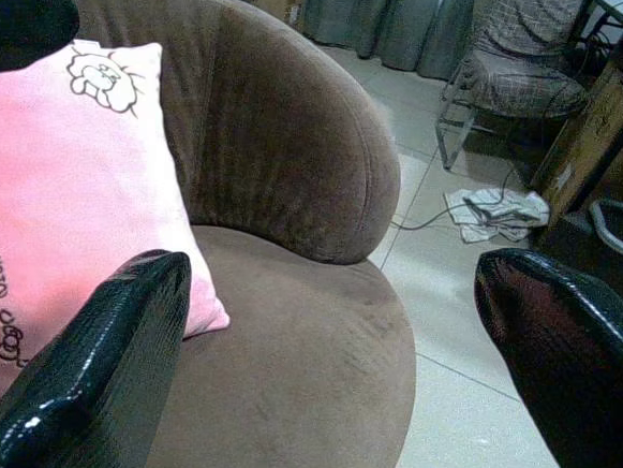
The difference in camera distance, the spot at pixel x=339, y=331 minus the spot at pixel x=567, y=370, is 0.533 m.
Relative to the camera, the spot at pixel x=323, y=342 is deeper than the spot at pixel x=596, y=364 by 0.513 m.
The spot at pixel x=497, y=262 and the spot at pixel x=116, y=310 sit about 0.078 m from each other.
From the viewpoint of this photo, the spot at pixel x=116, y=310 is 0.069 m away.
Of the pair the spot at pixel x=2, y=379 and the spot at pixel x=497, y=262, the one farther out is the spot at pixel x=2, y=379.
